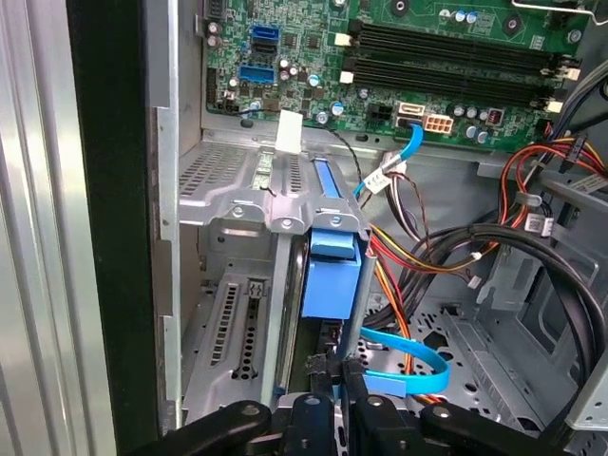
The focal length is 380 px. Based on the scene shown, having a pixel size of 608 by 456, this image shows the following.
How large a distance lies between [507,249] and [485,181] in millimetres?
64

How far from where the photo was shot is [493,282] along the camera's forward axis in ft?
0.905

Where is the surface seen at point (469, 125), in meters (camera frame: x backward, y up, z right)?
(-0.266, 0.076, 0.118)

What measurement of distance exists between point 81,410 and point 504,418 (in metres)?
0.397

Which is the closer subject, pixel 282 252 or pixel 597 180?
pixel 282 252

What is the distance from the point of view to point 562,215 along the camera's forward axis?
25.5 centimetres

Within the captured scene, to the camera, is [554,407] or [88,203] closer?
[88,203]

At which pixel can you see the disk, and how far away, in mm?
(332, 275), 153 mm

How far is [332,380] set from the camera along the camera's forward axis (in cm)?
14.9

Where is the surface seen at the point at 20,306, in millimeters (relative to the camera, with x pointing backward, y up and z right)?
(-337, -67, -258)

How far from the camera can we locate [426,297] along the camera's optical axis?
1.145 feet

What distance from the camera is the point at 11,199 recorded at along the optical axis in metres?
0.300

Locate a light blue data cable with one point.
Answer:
(427, 384)

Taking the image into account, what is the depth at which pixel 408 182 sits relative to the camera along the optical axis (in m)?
0.295

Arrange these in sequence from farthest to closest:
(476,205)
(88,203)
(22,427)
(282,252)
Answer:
(22,427)
(476,205)
(282,252)
(88,203)

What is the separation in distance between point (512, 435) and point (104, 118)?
142mm

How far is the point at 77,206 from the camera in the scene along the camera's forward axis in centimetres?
30.4

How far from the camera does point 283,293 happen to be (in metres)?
0.160

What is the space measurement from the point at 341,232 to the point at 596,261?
180 millimetres
